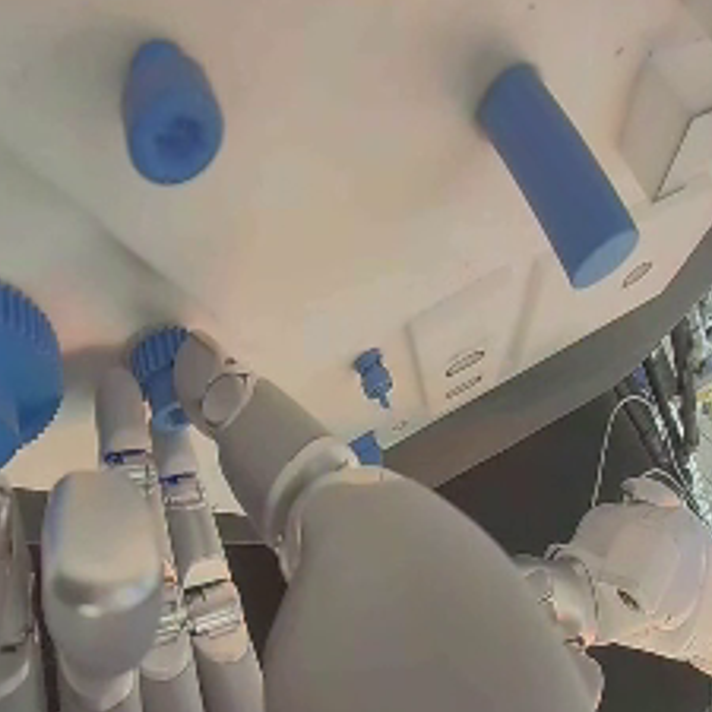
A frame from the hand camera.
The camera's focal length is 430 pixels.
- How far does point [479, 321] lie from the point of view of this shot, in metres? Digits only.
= 0.207
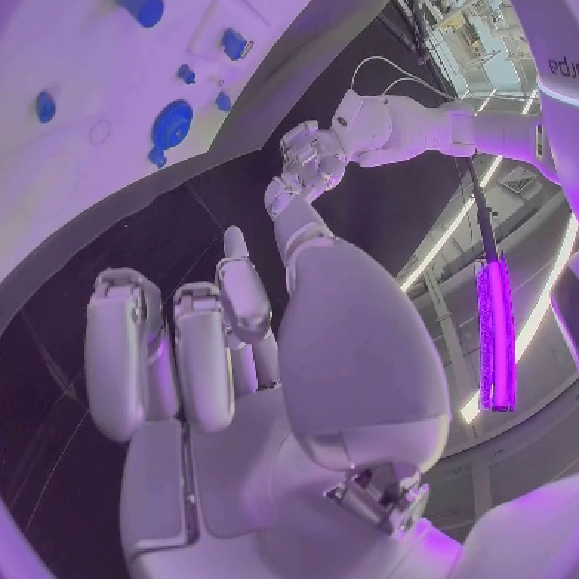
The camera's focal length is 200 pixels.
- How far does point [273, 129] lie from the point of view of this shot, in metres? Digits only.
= 0.664
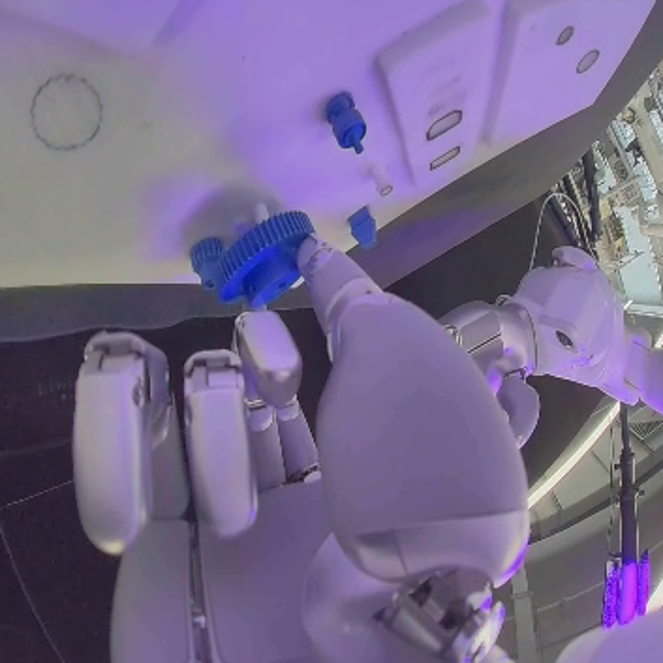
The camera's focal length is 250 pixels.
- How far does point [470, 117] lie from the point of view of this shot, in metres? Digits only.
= 0.120
